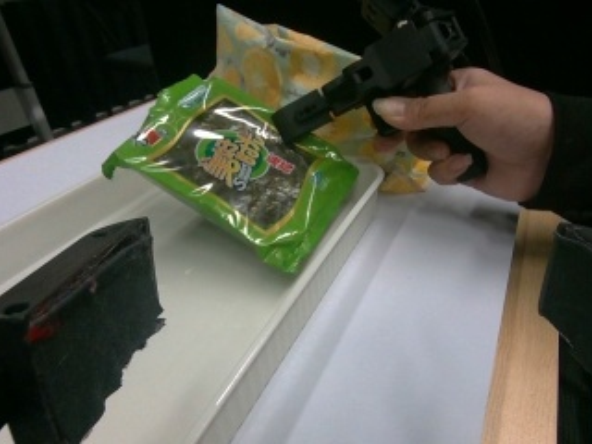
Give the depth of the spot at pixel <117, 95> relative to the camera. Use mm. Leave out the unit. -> 2076
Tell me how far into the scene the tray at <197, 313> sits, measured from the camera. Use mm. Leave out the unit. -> 245
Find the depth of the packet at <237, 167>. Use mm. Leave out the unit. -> 268
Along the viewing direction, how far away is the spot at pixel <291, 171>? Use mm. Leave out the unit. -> 278
